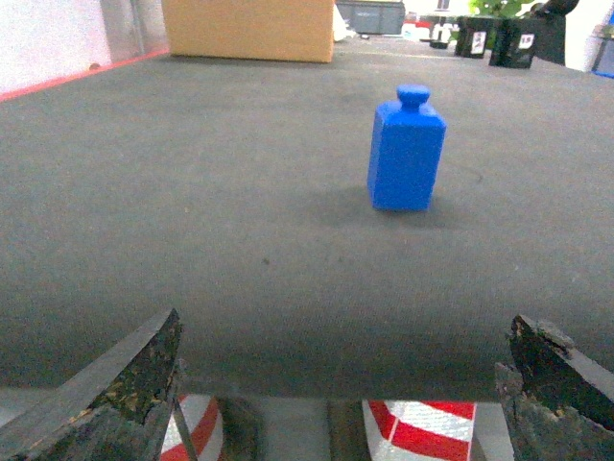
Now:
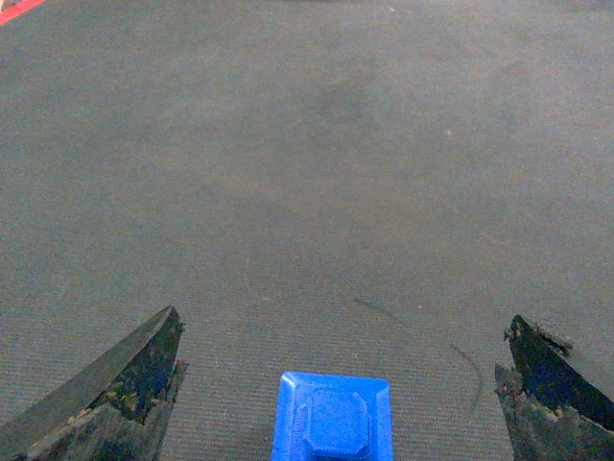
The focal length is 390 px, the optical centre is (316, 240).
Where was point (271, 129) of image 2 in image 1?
[312, 107]
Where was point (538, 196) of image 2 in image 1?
[499, 128]
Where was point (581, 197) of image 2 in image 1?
[527, 129]
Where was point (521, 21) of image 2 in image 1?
[468, 78]
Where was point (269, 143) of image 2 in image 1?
[313, 112]
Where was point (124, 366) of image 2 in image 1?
on the gripper
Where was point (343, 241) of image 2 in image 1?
hidden
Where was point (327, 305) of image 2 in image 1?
hidden
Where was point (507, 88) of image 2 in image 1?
[467, 98]
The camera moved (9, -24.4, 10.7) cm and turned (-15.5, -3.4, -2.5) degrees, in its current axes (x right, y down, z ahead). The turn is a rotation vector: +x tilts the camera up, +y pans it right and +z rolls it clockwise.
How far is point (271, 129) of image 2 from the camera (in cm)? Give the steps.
Same point in image 1: (312, 107)
Lens distortion: small
With the camera's turn undone = (312, 107) rotated by (15.5, 3.4, 2.5) degrees = (346, -26)
Parallax in y = -26 - 129 = -155 px
Pixels from centre = -26 - 240 = -266 px
Depth = (focal length × move down - pixels from centre × move ahead) / parallax = (390 × (-24.4) - (-266) × 10.7) / (-155) = (-9516 - (-2846.2)) / (-155) = -6669.8 / (-155) = 43.0 cm
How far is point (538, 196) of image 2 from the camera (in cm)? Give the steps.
Same point in image 1: (499, 128)
Lens distortion: small
With the camera's turn undone = (499, 128) rotated by (15.5, 3.4, 2.5) degrees = (562, 5)
Parallax in y = 5 - 196 = -191 px
Pixels from centre = 5 - 240 = -235 px
Depth = (focal length × move down - pixels from centre × move ahead) / parallax = (390 × (-24.4) - (-235) × 10.7) / (-191) = (-9516 - (-2514.5)) / (-191) = -7001.5 / (-191) = 36.7 cm
